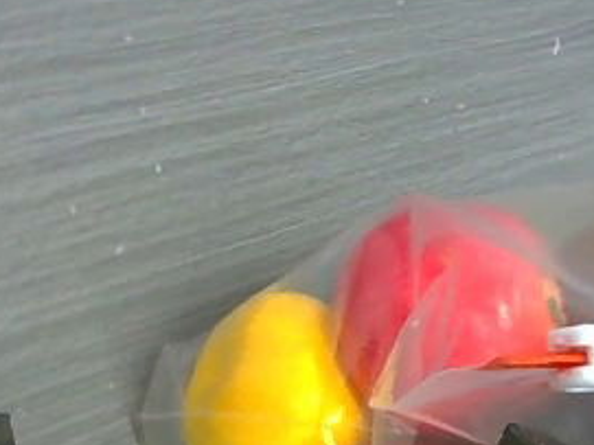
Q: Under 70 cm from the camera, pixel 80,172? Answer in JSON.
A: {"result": true}
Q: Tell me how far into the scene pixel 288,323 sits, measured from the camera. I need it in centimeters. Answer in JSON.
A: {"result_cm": 29.3}
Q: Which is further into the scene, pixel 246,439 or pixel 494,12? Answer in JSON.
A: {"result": "pixel 494,12"}
